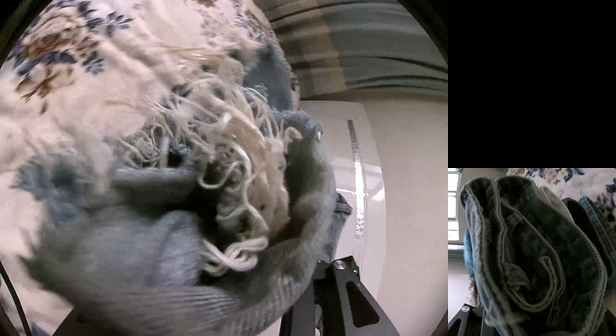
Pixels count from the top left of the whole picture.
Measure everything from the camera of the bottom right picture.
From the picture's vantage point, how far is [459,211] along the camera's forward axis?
1.191 m

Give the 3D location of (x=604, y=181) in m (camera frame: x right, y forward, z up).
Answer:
(0.132, 0.136, 0.131)

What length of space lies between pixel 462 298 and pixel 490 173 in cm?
221.2

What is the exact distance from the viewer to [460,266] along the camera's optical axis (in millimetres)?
2114

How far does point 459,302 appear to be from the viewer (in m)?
1.681

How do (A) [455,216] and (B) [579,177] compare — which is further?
(A) [455,216]

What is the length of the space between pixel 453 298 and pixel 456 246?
42.78 inches

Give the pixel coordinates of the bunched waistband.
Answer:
(535, 256)

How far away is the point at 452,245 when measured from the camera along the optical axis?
1824mm

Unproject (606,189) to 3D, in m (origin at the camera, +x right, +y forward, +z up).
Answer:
(0.132, 0.137, 0.112)

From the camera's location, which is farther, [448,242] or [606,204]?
[448,242]

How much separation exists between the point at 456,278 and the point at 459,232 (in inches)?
42.07

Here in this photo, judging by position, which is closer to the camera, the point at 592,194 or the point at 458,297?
the point at 592,194

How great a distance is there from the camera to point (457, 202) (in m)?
1.066

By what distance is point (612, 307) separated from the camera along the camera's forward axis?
12.7 cm

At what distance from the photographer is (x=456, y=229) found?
1668 mm

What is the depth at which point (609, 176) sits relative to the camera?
0.124 m

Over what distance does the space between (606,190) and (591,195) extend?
0.034 meters
